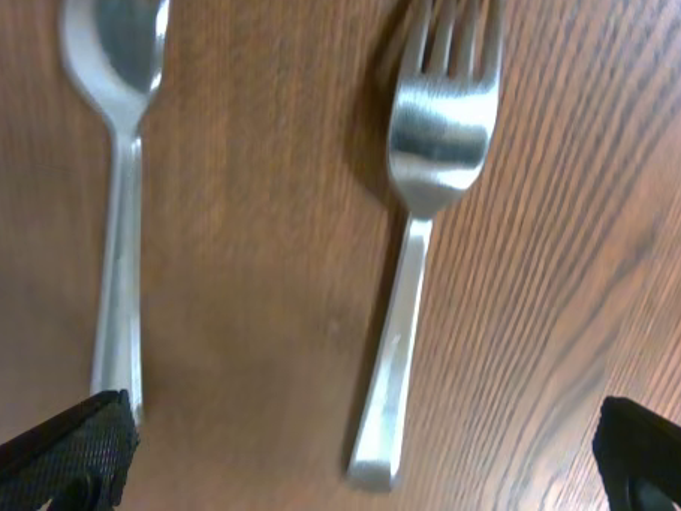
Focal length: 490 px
What's the distance to the handle at (376, 453) from the camera position?
a) 29 centimetres
b) 12 centimetres
c) 19 centimetres

c)

in my own camera frame should I move up or down so I'm pointing straight at the handle at (376, 453)
a) down
b) up

a)

